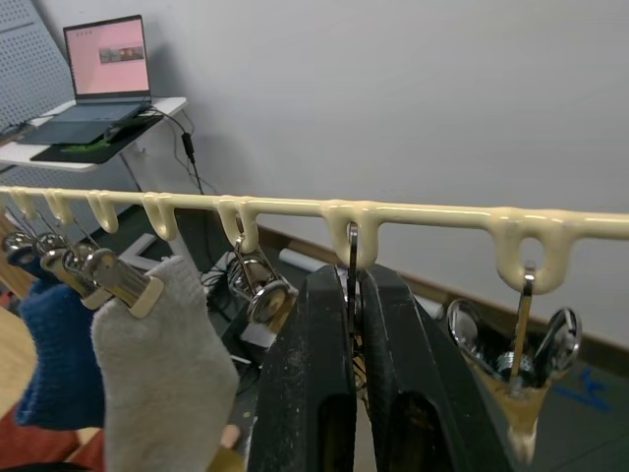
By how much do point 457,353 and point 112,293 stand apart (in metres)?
0.158

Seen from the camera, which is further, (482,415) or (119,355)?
(119,355)

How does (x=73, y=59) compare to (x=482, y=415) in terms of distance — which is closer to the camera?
(x=482, y=415)

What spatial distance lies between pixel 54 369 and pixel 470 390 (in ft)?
0.678

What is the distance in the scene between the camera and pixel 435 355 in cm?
6.7

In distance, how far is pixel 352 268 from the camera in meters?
0.093

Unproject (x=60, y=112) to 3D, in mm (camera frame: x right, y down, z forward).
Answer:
(-783, -374, 1169)

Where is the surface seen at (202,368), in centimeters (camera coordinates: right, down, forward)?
(-6.8, 8.1, 23.2)

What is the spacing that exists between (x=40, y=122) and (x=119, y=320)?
4.167 ft

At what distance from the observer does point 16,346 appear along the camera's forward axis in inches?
17.22

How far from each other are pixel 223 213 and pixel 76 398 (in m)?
0.147

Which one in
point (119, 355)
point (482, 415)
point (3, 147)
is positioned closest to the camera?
point (482, 415)

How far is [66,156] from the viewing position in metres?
0.915

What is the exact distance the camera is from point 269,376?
6.6 centimetres

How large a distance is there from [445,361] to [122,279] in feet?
0.501

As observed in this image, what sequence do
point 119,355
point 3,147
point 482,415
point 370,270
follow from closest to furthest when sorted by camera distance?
1. point 482,415
2. point 370,270
3. point 119,355
4. point 3,147

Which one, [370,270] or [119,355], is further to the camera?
[119,355]

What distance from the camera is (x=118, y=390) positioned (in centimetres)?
19.4

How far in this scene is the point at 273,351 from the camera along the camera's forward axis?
7.1cm

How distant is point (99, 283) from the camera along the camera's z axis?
169 mm

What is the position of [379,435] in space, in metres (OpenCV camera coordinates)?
(0.011, 0.034, 0.064)

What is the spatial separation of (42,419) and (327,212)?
7.80 inches

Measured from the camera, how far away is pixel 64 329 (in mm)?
189
